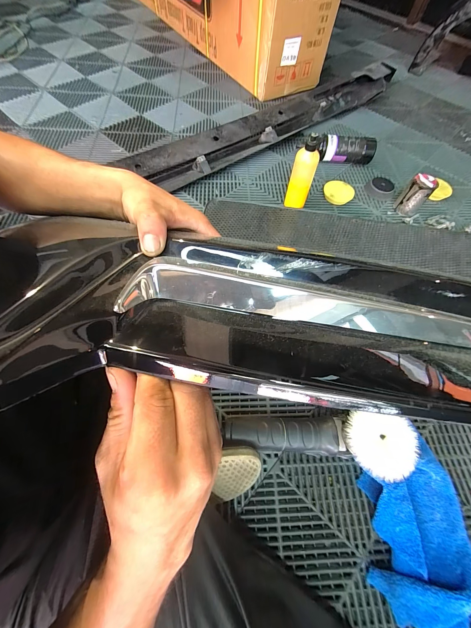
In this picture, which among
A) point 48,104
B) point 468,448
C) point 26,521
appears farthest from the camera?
point 48,104

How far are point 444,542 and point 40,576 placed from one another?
1.938ft

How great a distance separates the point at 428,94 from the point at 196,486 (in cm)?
187.5

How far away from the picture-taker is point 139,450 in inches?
5.23

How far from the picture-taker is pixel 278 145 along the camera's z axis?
93.8 centimetres

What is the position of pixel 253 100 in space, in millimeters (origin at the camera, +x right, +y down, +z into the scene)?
(83, -974, 1141)

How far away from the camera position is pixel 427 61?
4.507 ft

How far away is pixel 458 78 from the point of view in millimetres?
1331

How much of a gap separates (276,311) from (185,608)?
37.2 centimetres

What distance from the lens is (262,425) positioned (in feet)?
1.50

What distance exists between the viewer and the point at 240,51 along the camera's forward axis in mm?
1123

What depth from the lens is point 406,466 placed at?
377mm

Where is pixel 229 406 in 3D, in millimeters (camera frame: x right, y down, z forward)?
(-13, 195, 530)

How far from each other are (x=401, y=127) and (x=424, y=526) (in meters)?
1.40

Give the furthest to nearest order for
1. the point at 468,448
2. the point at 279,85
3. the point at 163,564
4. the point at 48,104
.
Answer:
the point at 279,85, the point at 48,104, the point at 468,448, the point at 163,564

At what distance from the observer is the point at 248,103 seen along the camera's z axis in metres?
1.12

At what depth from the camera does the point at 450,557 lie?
40.8 centimetres

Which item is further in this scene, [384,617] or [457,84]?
[457,84]

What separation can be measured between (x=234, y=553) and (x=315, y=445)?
0.20 metres

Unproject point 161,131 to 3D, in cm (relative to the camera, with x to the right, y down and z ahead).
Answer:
(-28.9, -71.2, 97.9)

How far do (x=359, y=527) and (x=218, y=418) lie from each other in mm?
316

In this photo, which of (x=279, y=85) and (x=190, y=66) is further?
(x=190, y=66)

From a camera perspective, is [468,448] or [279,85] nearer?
[468,448]
